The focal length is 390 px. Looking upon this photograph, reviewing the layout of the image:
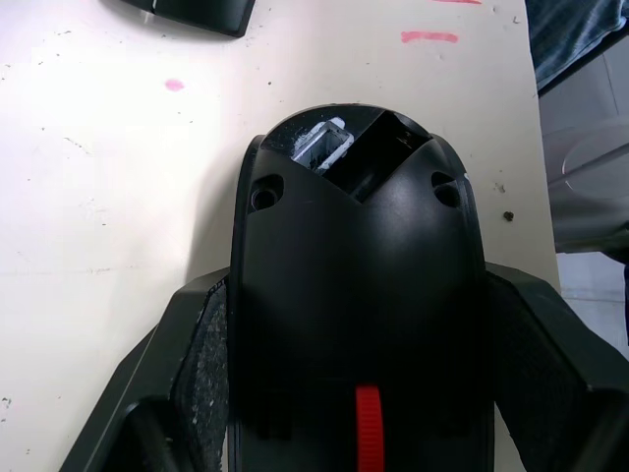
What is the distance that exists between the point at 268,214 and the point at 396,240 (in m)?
0.028

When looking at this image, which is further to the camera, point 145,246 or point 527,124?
point 527,124

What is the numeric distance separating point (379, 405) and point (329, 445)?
1.2 cm

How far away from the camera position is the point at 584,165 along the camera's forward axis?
0.251 meters

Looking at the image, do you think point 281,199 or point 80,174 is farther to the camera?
point 80,174

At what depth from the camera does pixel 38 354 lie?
9.1 centimetres

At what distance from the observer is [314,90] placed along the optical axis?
0.124 m

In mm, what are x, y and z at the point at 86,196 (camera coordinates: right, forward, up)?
(-62, 105, 10)

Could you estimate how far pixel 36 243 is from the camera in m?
0.100

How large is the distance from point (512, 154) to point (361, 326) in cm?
8.2

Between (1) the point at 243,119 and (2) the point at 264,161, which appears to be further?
(1) the point at 243,119

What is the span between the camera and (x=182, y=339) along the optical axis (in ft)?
0.202

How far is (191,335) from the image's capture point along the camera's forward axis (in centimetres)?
6.2

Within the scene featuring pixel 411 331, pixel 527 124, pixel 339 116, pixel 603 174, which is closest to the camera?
pixel 411 331

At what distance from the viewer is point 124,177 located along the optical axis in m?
0.108

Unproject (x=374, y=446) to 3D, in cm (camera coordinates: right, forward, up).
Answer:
(1.1, 6.9, -3.8)

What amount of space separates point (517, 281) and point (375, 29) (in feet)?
0.334

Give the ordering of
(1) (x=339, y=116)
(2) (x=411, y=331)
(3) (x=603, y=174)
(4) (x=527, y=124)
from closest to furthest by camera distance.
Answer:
(2) (x=411, y=331)
(1) (x=339, y=116)
(4) (x=527, y=124)
(3) (x=603, y=174)

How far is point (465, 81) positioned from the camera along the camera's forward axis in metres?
0.130

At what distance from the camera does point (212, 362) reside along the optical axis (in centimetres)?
6.9

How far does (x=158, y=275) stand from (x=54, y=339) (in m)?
0.028

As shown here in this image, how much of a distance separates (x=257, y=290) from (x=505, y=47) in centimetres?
12.5

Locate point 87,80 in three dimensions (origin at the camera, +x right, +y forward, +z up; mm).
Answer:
(-69, 118, 47)
